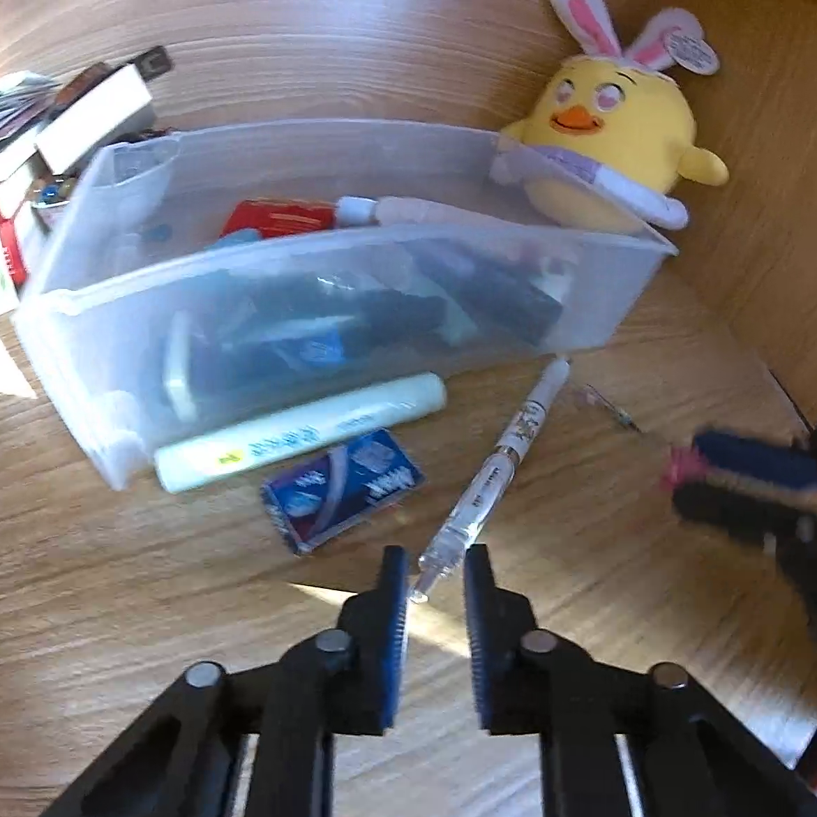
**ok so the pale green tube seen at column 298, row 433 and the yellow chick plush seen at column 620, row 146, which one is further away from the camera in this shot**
the yellow chick plush

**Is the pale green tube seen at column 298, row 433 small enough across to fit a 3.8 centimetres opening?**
yes

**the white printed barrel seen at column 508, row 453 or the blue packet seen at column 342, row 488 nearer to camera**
the blue packet

